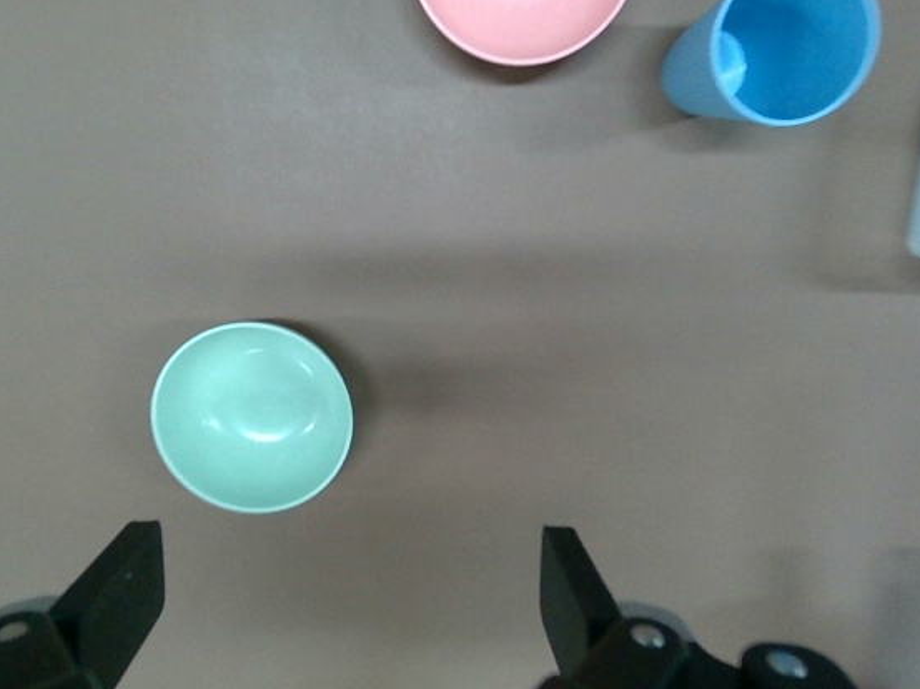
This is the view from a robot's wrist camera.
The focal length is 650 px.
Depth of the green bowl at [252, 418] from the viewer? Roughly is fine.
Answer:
From where the picture was taken, the green bowl at [252, 418] is about 48cm away.
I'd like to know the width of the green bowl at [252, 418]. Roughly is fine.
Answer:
The green bowl at [252, 418] is approximately 14cm in width.
